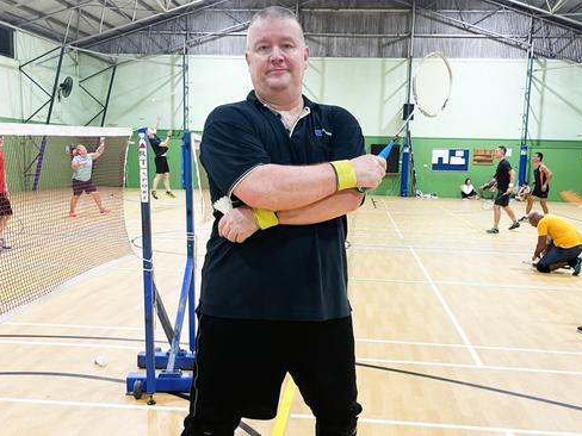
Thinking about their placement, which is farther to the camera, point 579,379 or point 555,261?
point 555,261

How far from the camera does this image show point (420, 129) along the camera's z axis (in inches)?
938

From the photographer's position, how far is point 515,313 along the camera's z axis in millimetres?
6172

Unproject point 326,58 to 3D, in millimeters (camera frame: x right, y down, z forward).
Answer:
(1687, -7626, 23687)

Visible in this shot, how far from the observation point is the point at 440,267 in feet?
28.7

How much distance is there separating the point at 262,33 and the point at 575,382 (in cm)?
411

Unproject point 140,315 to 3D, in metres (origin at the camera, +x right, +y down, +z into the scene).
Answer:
(-1.77, 1.14, 5.82)

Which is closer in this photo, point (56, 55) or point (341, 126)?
point (341, 126)

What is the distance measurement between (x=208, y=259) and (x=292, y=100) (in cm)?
70

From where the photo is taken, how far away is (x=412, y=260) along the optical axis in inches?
368

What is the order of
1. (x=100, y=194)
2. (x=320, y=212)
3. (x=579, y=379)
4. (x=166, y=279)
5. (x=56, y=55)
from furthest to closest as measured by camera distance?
(x=56, y=55) → (x=100, y=194) → (x=166, y=279) → (x=579, y=379) → (x=320, y=212)

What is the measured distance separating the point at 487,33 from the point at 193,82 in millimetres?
14115

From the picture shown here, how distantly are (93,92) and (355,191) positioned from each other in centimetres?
2564

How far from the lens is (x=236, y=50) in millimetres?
23869

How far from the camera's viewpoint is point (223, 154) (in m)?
1.77

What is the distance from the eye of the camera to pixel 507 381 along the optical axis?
424 centimetres

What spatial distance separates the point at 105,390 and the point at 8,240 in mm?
6947

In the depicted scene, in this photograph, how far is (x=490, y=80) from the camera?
23112mm

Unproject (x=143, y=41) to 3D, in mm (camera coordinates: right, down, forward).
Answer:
(-7356, -8851, 24806)

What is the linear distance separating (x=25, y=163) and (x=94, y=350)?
1387 centimetres

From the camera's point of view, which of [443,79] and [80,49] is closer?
[443,79]

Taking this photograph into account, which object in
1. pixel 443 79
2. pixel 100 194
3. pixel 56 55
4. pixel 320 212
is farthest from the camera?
pixel 56 55

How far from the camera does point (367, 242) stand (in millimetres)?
11171
